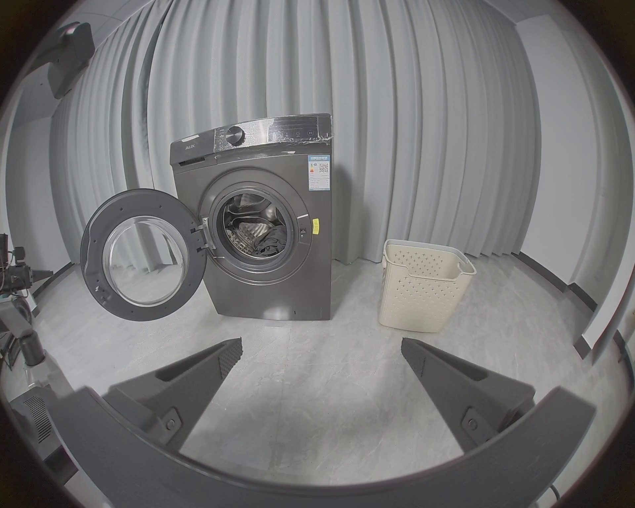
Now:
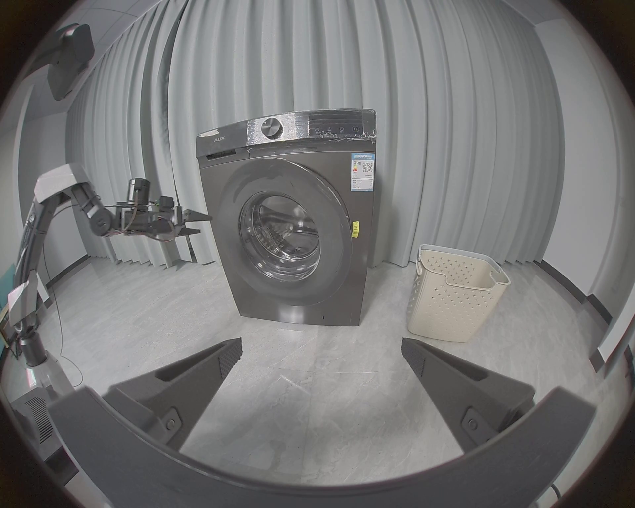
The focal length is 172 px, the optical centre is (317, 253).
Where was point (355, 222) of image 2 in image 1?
[315, 220]
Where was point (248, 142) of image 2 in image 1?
[215, 149]
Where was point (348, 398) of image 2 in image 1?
[318, 388]
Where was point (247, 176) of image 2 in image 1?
[215, 180]
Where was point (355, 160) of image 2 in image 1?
[312, 162]
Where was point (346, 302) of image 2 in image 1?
[314, 296]
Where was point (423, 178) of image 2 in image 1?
[392, 176]
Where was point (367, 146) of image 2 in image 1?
[323, 148]
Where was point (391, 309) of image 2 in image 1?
[363, 303]
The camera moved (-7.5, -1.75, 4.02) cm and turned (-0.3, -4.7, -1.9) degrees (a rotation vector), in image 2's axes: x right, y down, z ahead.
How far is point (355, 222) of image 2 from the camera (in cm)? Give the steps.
Same point in image 1: (315, 220)
Lens distortion: small
With the camera's turn undone = (315, 220) rotated by (0.3, 4.7, 1.9) degrees = (330, 219)
Parallax in x = 330 − 355 = -25 px
Pixels from centre = 330 − 317 = 13 px
Depth = (focal length × move right − pixels from centre × move ahead) ÷ parallax = (172 × (-7.5) − 13 × 4.02) ÷ (-25) = (-1290 − 52.26) ÷ (-25) = -1342.26 ÷ (-25) = 53.7 cm
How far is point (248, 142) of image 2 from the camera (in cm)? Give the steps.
Same point in image 1: (215, 149)
Lens distortion: too large to triangulate
Depth by eye ≈ 43.9 cm
